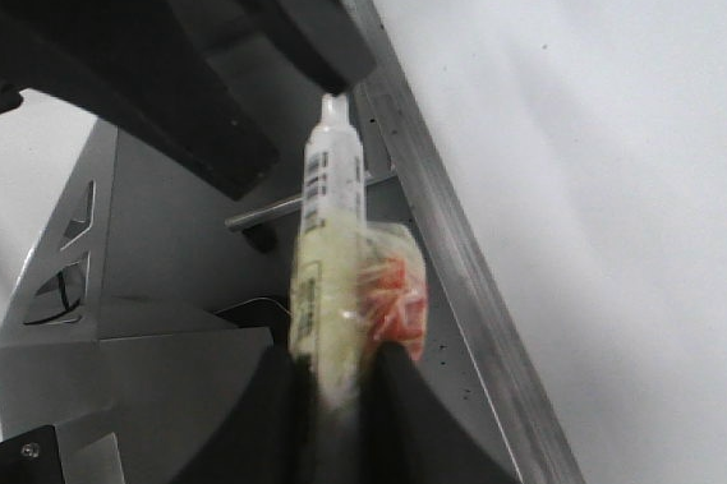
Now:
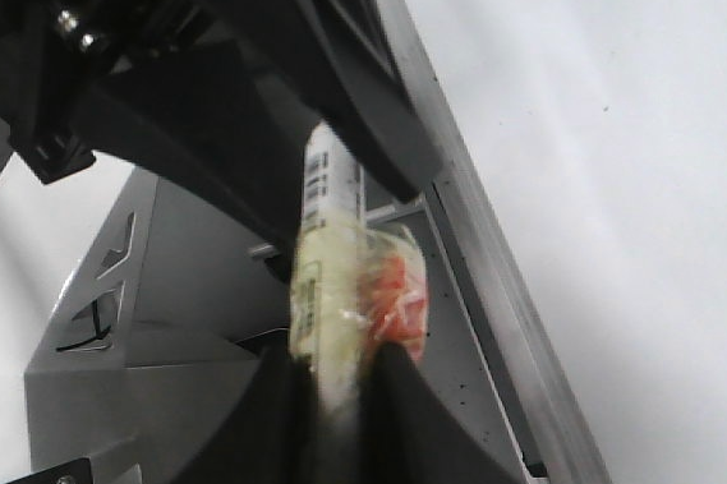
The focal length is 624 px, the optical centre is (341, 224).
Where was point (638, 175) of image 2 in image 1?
[578, 118]
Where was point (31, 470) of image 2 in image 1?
out of view
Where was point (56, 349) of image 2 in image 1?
[24, 323]
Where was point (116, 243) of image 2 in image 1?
[78, 213]
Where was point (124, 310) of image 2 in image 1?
[92, 282]
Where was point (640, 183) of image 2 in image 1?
[580, 126]
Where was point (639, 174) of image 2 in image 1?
[579, 117]
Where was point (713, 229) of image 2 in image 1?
[650, 168]
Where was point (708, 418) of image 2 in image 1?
[646, 355]
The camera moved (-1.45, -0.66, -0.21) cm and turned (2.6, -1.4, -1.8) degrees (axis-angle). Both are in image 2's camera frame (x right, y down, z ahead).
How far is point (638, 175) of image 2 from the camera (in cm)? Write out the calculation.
Match in image 1: (578, 118)
Lens distortion: small
Corrected for the turn = (578, 118) rotated by (-2.6, 1.4, 1.8) degrees = (597, 154)
Parallax in x = 597 - 638 = -41 px
Pixels from centre = 597 - 341 = 256 px
Depth = (focal length · move right - pixels from centre · move ahead) / parallax = (624 · (-1.45) - 256 · (-0.21)) / (-41) = (-904.8 - (-53.76)) / (-41) = -851.04 / (-41) = 20.8 cm
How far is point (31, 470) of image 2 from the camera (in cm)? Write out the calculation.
Match in image 1: out of view, so can't triangulate
Estimated depth ≈ 43.8 cm
